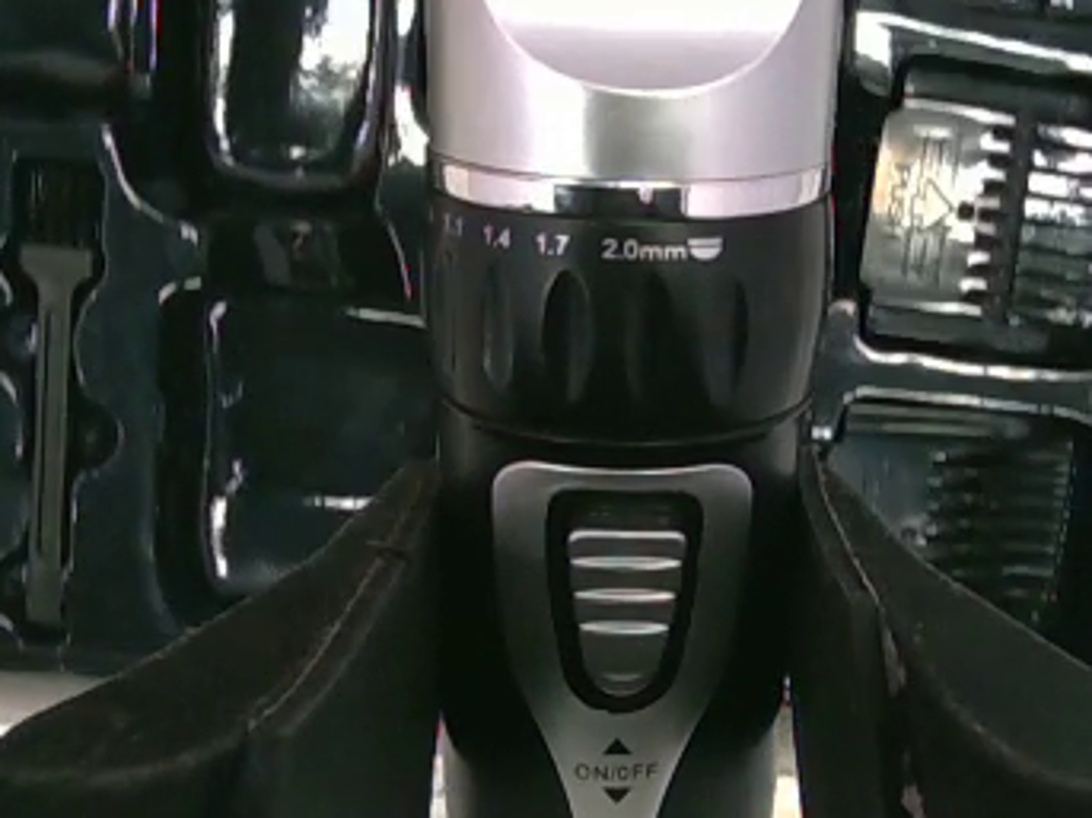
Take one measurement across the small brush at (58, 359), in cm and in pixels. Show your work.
True span ≈ 8.2 cm
Opposite edges: (58, 163), (58, 628)
Span in the image = 628 − 163 = 465 px
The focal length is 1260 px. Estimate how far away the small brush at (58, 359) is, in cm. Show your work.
Distance from the camera = focal length × true span / span in the image = 1260 × 8.2 / 465 = 22.2 cm
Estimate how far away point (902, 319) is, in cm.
22.5
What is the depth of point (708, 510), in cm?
11.8
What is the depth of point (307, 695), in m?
0.080
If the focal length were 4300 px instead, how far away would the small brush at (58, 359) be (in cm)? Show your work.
Distance from the camera = focal length × true span / span in the image = 4300 × 8.2 / 465 = 75.8 cm
